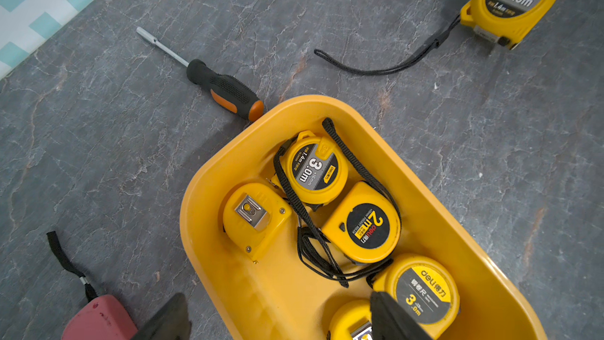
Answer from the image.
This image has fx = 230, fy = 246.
Say whether the screwdriver at pixel (x=232, y=94) is less than 300 millimetres from the pincer tips. True or false?
True

